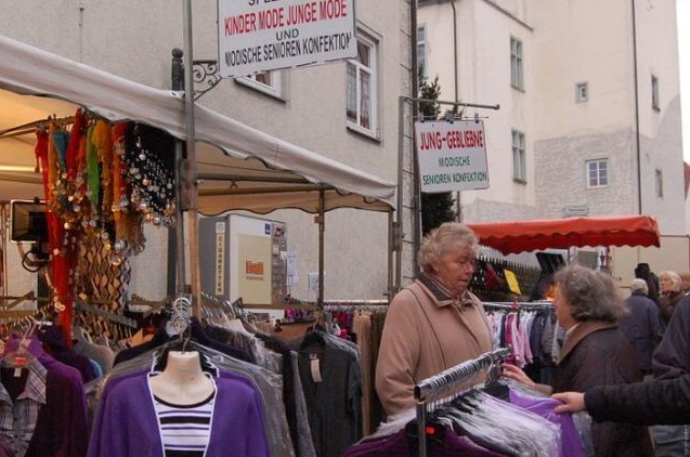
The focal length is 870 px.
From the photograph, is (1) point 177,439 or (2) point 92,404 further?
(2) point 92,404

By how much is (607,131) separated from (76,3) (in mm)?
24740

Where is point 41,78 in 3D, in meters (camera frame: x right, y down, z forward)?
(-1.26, -0.62, 3.65)

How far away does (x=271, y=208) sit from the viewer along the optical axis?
7.18 meters

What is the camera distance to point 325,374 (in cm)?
565

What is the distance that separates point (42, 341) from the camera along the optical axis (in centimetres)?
401

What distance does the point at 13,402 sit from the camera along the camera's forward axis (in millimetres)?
3707

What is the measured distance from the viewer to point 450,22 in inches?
1046

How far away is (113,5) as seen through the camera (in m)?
8.33

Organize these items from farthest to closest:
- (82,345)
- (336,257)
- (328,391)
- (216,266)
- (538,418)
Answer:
(336,257) > (216,266) > (328,391) > (82,345) > (538,418)

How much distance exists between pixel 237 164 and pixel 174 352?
2462 mm

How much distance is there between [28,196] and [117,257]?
257 cm

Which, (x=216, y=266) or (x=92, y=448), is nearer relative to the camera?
(x=92, y=448)

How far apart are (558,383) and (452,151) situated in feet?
18.0

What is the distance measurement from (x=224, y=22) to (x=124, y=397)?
259 centimetres

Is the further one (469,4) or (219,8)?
(469,4)

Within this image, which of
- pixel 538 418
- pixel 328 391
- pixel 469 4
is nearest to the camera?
pixel 538 418

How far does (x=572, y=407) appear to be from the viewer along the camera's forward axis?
10.8 ft

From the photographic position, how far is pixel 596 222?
12.1 meters

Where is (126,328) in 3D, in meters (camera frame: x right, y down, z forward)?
(-1.33, 0.61, 5.27)

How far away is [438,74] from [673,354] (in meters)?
23.3

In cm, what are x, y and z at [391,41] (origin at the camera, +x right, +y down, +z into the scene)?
(74, -298, 1406)

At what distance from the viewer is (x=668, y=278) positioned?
11396 mm
